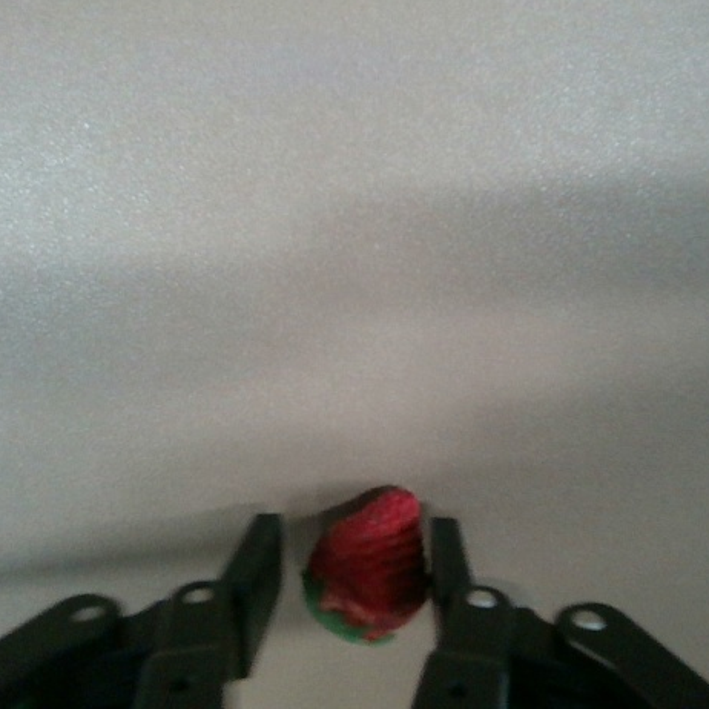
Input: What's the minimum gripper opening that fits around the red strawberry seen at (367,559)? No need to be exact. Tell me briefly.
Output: Side to side, the width of the red strawberry seen at (367,559) is about 0.03 m.
